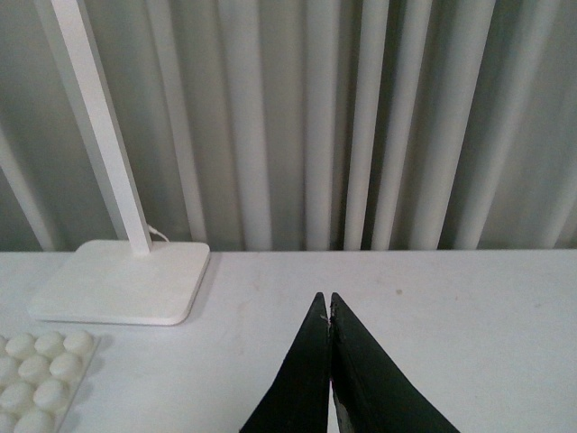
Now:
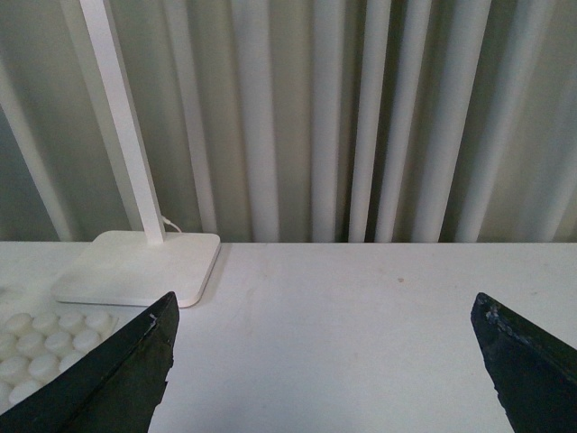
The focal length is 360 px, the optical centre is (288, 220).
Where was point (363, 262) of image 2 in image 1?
[360, 271]
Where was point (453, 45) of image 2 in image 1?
[456, 44]
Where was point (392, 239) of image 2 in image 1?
[390, 246]
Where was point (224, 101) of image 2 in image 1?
[212, 103]
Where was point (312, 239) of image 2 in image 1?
[306, 246]
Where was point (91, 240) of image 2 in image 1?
[73, 250]
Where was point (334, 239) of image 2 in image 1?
[330, 246]
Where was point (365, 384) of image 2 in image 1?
hidden
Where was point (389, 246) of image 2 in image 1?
[387, 254]
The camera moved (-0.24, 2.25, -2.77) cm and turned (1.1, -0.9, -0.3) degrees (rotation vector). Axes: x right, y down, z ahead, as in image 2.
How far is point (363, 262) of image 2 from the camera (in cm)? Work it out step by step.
Match in image 1: (360, 271)
Lens distortion: small
With the camera's turn undone = (360, 271) rotated by (-1.1, 0.9, 0.3) degrees = (366, 279)
Parallax in y = 279 − 262 = 17 px
Pixels from centre = 279 − 220 = 59 px
Depth = (focal length × move down − pixels from centre × move ahead) / parallax = (360 × 2.25 − 59 × (-2.77)) / 17 = (810 − (-163.43)) / 17 = 973.43 / 17 = 57.3 cm
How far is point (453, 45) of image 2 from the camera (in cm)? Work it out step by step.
Match in image 1: (456, 44)
Lens distortion: small
With the camera's turn undone = (456, 44) rotated by (-1.1, 0.9, 0.3) degrees = (462, 52)
Parallax in x = 462 − 453 = 9 px, too small to triangulate
Estimated depth ≈ 46.2 cm
